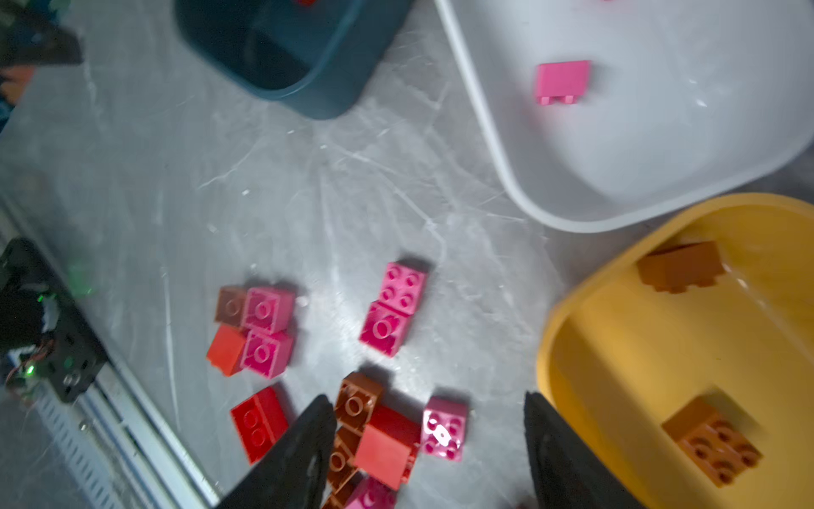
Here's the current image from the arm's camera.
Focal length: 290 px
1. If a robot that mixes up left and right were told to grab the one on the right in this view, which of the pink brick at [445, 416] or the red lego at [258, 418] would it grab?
the red lego
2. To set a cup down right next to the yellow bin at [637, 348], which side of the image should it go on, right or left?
right
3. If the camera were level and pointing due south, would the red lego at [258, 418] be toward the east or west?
east
